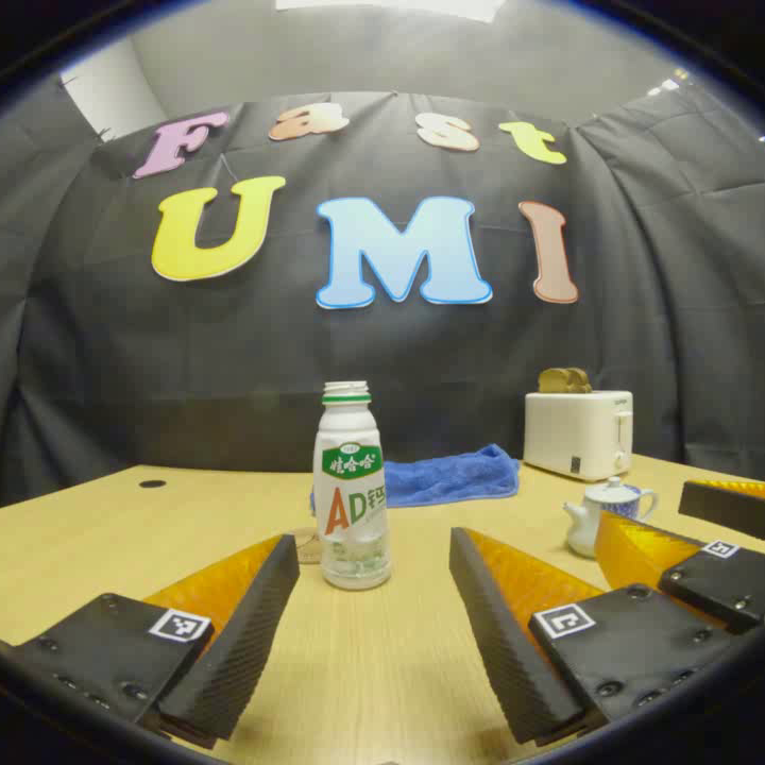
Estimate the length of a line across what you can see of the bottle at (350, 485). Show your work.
Real span: about 5.9 cm
Endpoints: (311, 488), (385, 483)
Span in pixels = sqrt((385 - 311)^2 + (488 - 483)^2) = 74 px
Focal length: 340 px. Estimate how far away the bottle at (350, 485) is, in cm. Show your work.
Depth = focal length * real span / span in pixels = 340 * 5.9 / 74 = 27.1 cm
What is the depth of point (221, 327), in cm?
66.9
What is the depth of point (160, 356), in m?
0.664
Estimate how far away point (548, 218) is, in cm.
71.3
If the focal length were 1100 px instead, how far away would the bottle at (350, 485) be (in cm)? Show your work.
Depth = focal length * real span / span in pixels = 1100 * 5.9 / 74 = 87.7 cm
